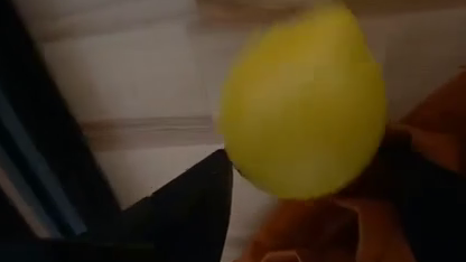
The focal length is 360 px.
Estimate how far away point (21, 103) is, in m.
0.112
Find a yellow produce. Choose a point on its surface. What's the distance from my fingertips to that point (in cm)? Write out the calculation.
Where the fingertips would meet: pixel (314, 169), depth ≈ 11.0 cm
Yellow produce: pixel (304, 103), depth ≈ 9.0 cm
Forward = object depth - fingertip depth = 9.0 - 11.0 = -2.0 cm
Right of the fingertips ≈ -0.4 cm
Down from the fingertips ≈ -2.0 cm
Straight-line distance = √(forward² + right² + down²) = √((-2.0)² + (-0.4)² + (-2.0)²) = 2.9 cm
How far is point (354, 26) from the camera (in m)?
0.096
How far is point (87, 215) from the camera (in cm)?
13.7
